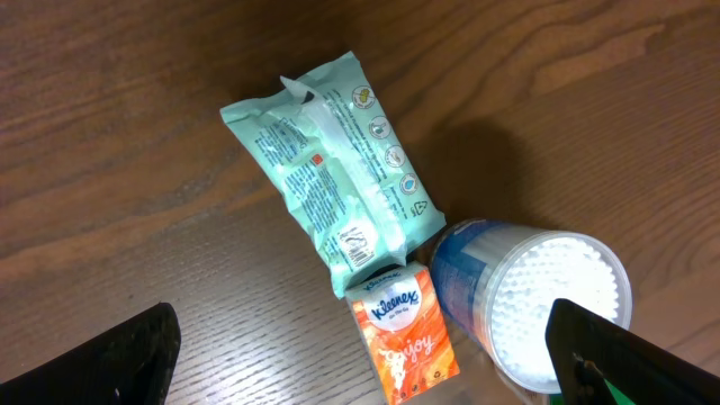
### how far till the fingertips are even with the barcode
A) 5.6 centimetres
B) 11.7 centimetres
B

### Which way, and how far, should the hand shift sideways to be centered on the mint wipes pack at (313, 131)?
A) 2.4 centimetres right
B) 2.4 centimetres left
B

### Determine how far the end effector tips are from the orange Kleenex pack at (394, 299).
A) 7.8 centimetres
B) 12.4 centimetres
C) 31.7 centimetres
D) 19.8 centimetres
B

### Along the approach direction, how far must the gripper still advance to reach the mint wipes pack at (313, 131)?
A) 4.1 centimetres
B) 12.6 centimetres
C) 2.3 centimetres
D) 7.2 centimetres
B

